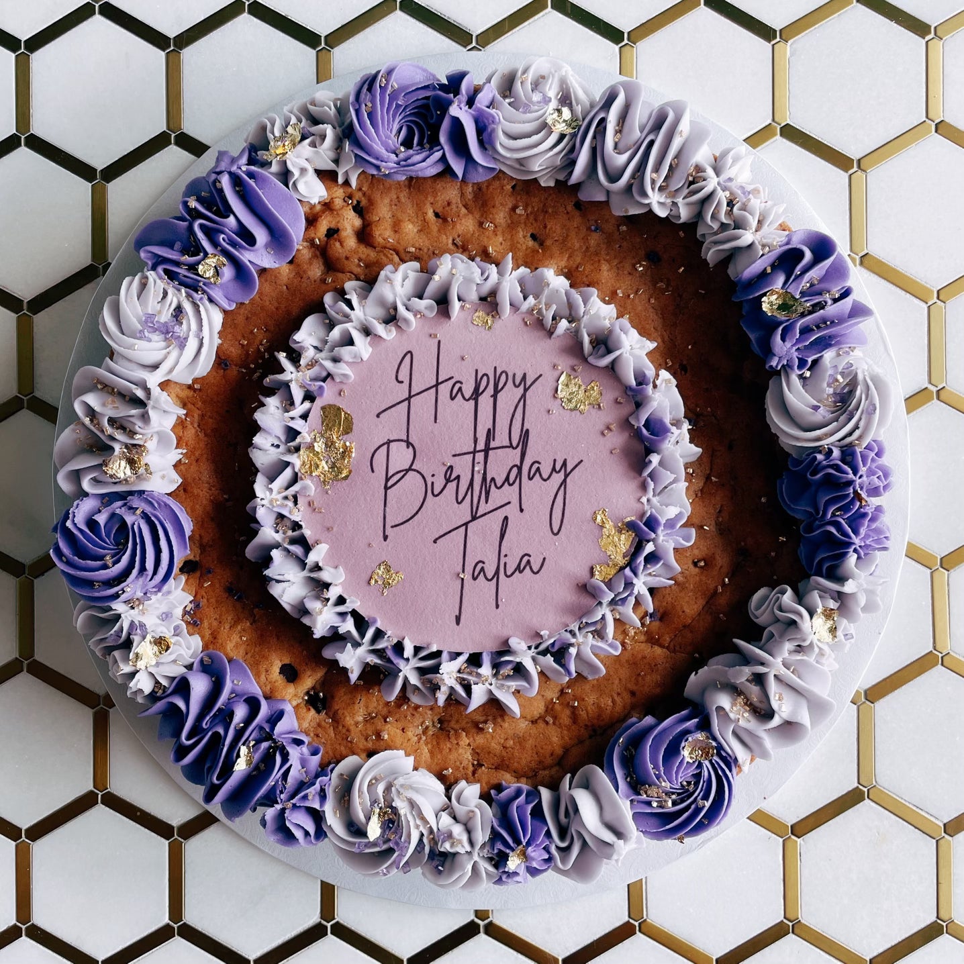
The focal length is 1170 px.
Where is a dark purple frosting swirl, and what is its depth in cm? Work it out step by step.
Position in the image: (225, 229)
Edges: (157, 272), (288, 191)
Size in the image = sqrt((288 - 157)^2 + (272 - 191)^2) = 154 px
True size ≈ 5.2 cm
Distance = focal length * true size / size in the image = 1170 * 5.2 / 154 = 39.5 cm
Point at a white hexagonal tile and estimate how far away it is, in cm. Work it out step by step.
Position in the image: (868, 879)
Edges: (846, 811), (889, 944)
Size in the image = sqrt((889 - 846)^2 + (944 - 811)^2) = 140 px
True size ≈ 5.4 cm
Distance = focal length * true size / size in the image = 1170 * 5.4 / 140 = 45.1 cm
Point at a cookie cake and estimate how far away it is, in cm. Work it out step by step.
Position in the image: (480, 474)
Edges: (116, 677), (844, 266)
Size in the image = sqrt((844 - 116)^2 + (677 - 266)^2) = 836 px
True size ≈ 28.5 cm
Distance = focal length * true size / size in the image = 1170 * 28.5 / 836 = 39.9 cm
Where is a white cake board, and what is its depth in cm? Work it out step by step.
Position in the image: (748, 780)
Edges: (280, 109), (690, 849)
Size in the image = sqrt((690 - 280)^2 + (849 - 109)^2) = 846 px
True size ≈ 30.5 cm
Distance = focal length * true size / size in the image = 1170 * 30.5 / 846 = 42.2 cm
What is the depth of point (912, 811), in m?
0.452
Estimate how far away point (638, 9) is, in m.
0.451
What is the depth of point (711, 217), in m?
0.394
